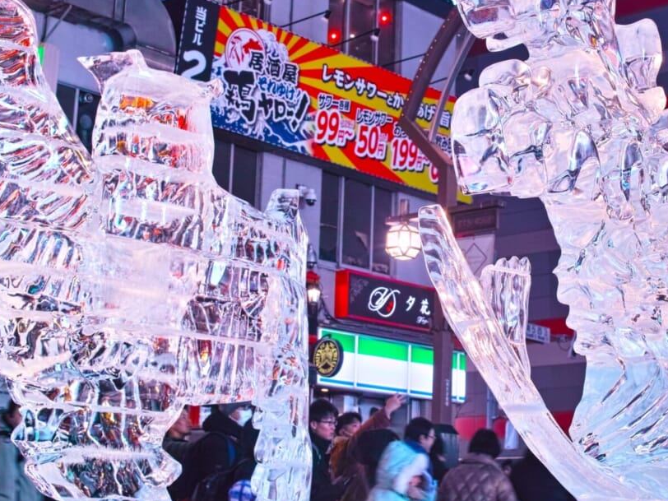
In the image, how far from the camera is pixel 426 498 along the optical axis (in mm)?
5785

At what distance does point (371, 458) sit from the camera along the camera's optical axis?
5.75 metres

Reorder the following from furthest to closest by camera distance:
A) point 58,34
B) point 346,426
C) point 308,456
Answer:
point 58,34
point 346,426
point 308,456

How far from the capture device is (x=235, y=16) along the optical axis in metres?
11.5

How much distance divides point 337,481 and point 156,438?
3.92m

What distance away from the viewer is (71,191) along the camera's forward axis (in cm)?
274

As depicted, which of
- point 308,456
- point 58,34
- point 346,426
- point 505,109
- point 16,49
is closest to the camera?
point 505,109

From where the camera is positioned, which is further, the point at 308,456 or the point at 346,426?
the point at 346,426

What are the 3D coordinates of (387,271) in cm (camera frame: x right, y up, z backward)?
(63, -25, -1410)

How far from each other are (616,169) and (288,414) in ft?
6.59

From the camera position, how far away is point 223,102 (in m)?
11.4

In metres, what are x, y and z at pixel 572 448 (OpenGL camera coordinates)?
(0.33, -0.28, -1.66)

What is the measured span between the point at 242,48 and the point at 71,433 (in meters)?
9.07

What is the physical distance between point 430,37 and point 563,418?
500cm

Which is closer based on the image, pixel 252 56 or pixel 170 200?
pixel 170 200

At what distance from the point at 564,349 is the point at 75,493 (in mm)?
12226

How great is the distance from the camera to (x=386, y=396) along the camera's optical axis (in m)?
14.2

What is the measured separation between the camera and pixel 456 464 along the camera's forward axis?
233 inches

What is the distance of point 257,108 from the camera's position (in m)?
11.7

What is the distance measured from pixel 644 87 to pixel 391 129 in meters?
11.3

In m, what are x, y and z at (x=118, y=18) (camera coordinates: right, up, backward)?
(-1.92, 2.09, -10.85)

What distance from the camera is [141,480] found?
9.72 feet
